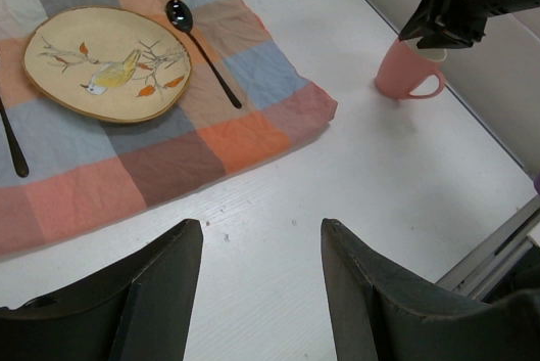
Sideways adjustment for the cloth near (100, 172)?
18.6 cm left
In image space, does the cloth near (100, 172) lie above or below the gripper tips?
above
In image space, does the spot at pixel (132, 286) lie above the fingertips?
no
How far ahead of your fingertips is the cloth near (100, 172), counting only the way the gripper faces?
20.6 cm
